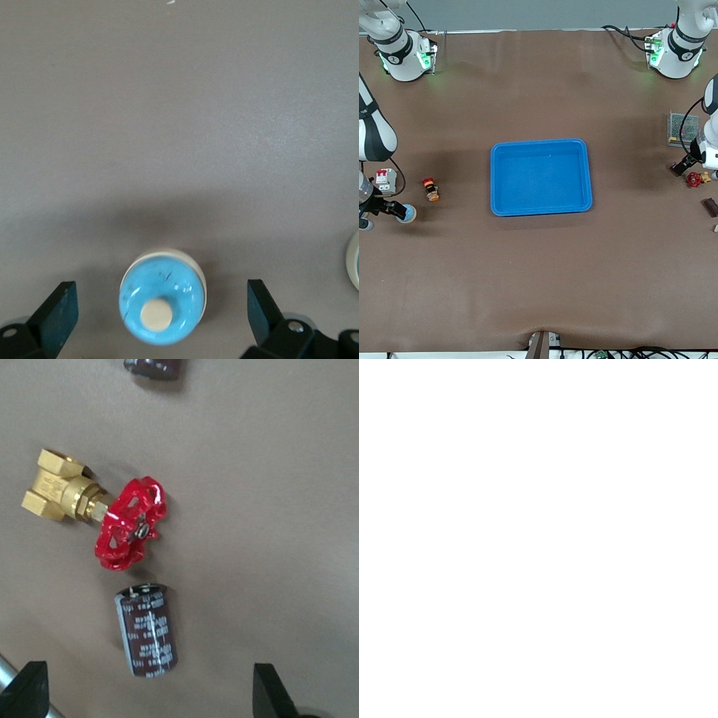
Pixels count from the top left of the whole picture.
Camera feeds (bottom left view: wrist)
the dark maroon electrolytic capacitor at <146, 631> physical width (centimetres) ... 3
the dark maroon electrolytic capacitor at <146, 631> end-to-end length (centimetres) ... 5
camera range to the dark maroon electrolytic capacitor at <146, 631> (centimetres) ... 21
